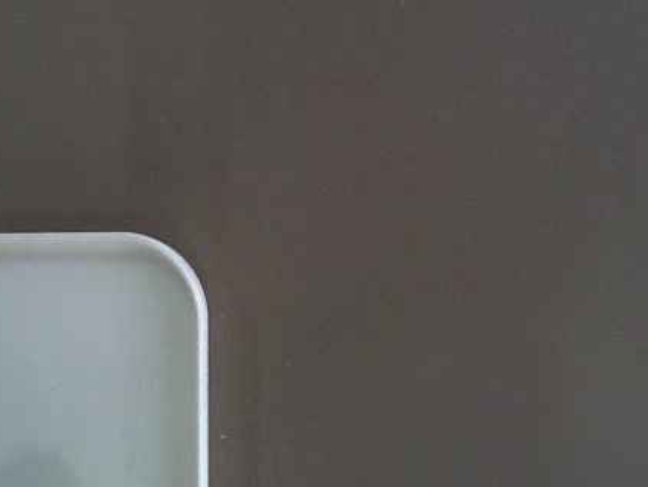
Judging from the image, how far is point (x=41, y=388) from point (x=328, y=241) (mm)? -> 138mm
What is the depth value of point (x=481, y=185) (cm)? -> 26.1cm
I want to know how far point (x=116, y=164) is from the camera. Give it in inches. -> 11.5in
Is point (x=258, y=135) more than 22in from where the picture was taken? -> No
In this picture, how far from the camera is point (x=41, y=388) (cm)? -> 30.1cm
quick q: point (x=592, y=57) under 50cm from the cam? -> Yes
